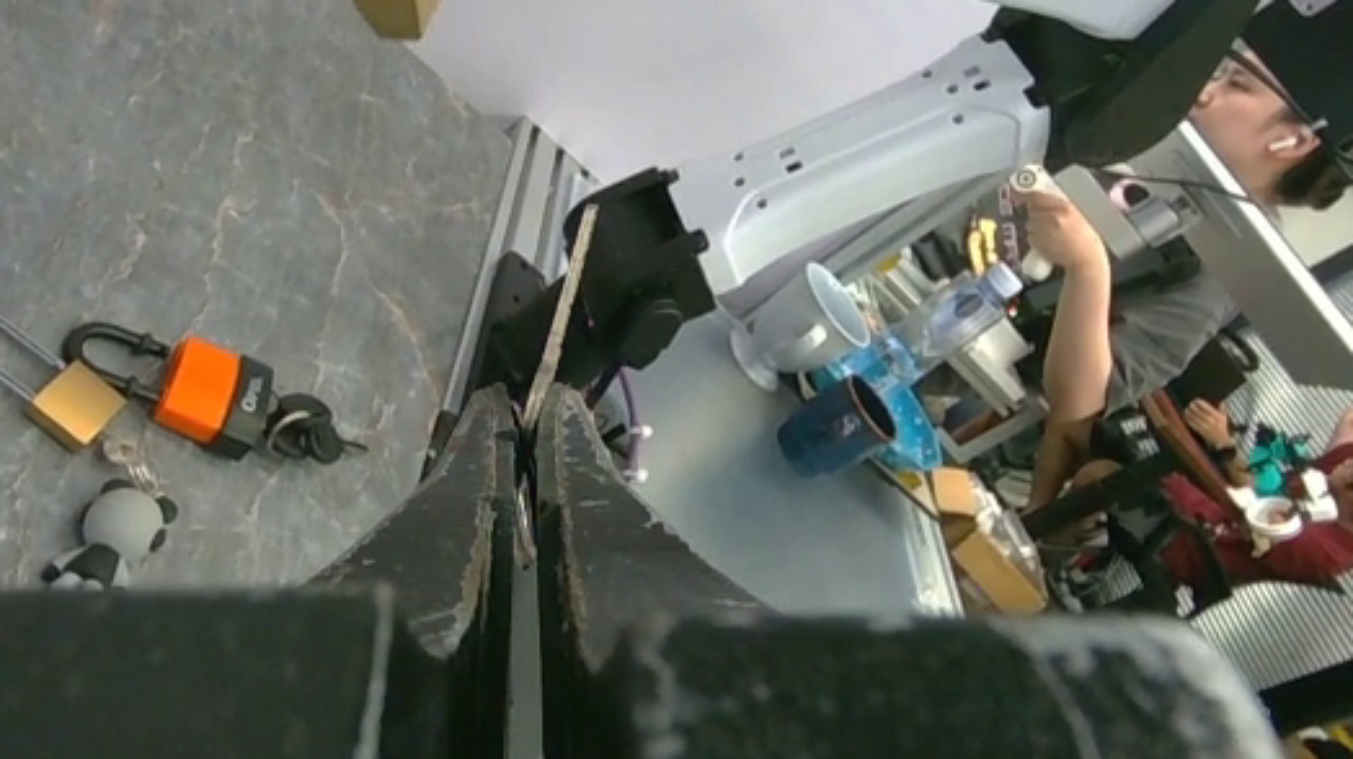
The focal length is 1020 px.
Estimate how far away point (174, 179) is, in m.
0.516
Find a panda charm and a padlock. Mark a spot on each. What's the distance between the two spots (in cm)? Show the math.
Panda charm: pixel (122, 527), depth ≈ 36.1 cm
Padlock: pixel (76, 406), depth ≈ 38.5 cm
Difference in the image plane ≈ 4.9 cm
Depth difference = 38.5 - 36.1 = 2.4 cm
Straight-line distance = √(difference in the image plane² + depth difference²) = √(4.9² + 2.4²) = 5.5 cm
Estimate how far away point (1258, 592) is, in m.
3.384
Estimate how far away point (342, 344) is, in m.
0.536
